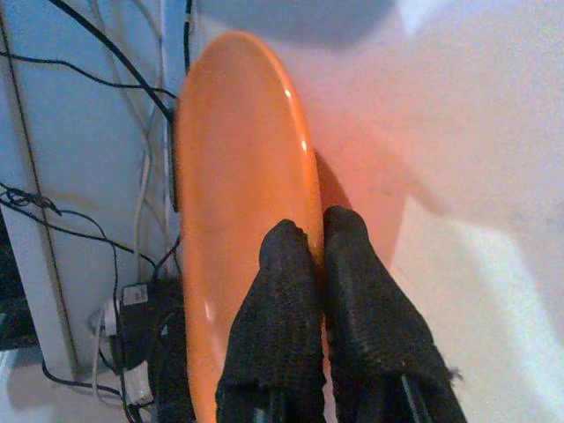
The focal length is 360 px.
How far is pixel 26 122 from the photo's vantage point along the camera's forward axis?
0.405 m

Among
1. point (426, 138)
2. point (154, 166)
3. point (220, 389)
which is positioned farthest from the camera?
point (154, 166)

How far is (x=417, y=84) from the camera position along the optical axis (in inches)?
4.52

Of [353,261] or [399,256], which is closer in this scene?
[353,261]

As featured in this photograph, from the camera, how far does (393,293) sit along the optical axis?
67 mm

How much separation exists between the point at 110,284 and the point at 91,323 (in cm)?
9.2

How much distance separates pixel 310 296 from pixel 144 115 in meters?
0.436

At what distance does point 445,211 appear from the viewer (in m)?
0.115

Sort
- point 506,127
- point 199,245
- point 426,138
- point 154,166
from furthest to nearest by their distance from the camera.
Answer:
point 154,166, point 199,245, point 426,138, point 506,127

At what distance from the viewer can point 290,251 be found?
79 millimetres

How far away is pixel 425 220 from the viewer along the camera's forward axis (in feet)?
0.398

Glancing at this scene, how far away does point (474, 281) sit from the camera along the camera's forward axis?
0.111 m

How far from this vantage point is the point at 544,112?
0.087 meters

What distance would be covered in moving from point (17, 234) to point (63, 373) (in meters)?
0.296

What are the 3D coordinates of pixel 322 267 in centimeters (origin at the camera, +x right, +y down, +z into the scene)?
(0.9, 1.2, 8.4)

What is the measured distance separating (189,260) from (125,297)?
30.5cm

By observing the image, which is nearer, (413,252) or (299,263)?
(299,263)

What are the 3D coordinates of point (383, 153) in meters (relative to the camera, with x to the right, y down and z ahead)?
(0.037, -0.022, 0.131)

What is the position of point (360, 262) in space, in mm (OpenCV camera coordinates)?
(16, 10, 73)

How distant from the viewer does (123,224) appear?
515 mm

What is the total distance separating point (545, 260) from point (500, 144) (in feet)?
0.107

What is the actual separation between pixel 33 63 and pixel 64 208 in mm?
182

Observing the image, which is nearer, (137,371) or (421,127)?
(421,127)
